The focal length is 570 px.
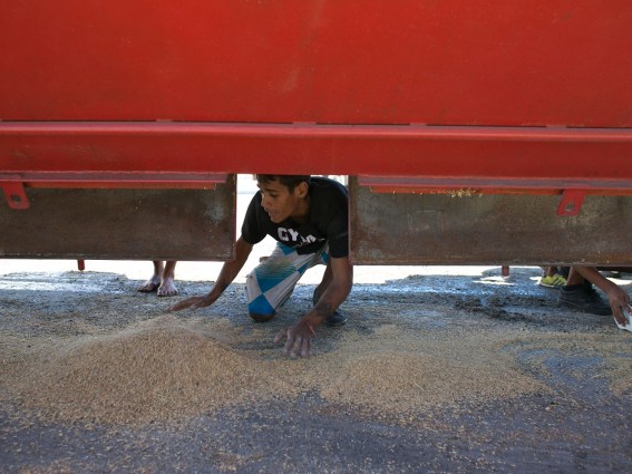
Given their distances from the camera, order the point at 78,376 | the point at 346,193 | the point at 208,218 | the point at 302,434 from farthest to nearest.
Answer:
the point at 346,193 → the point at 208,218 → the point at 78,376 → the point at 302,434

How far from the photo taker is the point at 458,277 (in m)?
4.89

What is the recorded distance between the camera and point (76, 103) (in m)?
1.54

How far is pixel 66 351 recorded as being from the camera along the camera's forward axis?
91.7 inches

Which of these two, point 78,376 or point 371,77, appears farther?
point 78,376

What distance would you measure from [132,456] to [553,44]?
1.54 meters

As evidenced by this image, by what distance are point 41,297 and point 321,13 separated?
3.27 metres

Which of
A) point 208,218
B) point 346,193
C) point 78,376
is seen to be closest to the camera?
point 78,376

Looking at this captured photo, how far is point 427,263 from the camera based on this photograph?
2.34 meters

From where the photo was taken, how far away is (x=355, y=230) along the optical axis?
239 cm

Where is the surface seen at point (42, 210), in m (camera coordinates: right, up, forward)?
(-1.12, 0.11, 2.39)

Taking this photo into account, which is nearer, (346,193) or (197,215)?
(197,215)

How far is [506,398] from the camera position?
199cm

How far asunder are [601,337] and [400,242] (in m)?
1.20

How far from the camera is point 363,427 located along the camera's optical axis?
1.76 meters

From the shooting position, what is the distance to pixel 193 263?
562cm

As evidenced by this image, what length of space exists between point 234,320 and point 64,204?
1183 millimetres

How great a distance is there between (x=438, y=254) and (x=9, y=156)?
5.20ft

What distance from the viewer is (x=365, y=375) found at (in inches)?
83.5

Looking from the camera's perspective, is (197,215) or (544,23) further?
(197,215)

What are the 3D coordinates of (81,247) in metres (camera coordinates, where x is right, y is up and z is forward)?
(-0.98, -0.04, 2.42)

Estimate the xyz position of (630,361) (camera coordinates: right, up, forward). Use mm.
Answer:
(1302, -517, 2351)

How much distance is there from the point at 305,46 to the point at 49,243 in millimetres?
1558
